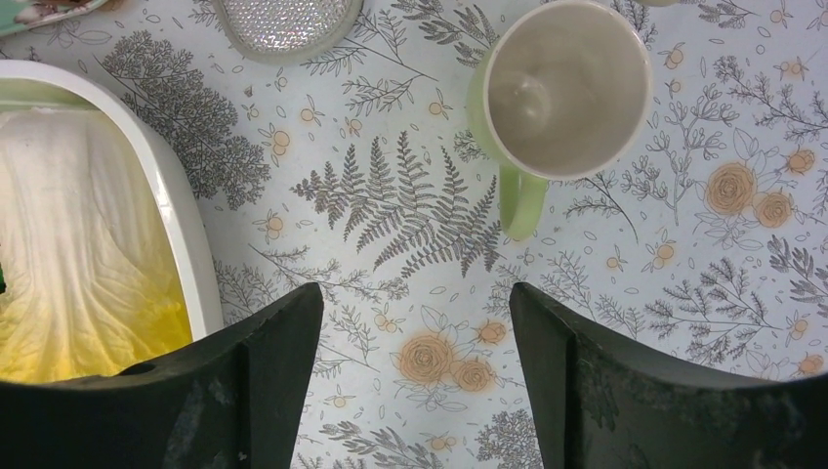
[request] In this image, is the cream mug at (558, 98) less than 4 in from the tips of the fingers? True or false?
[reply] false
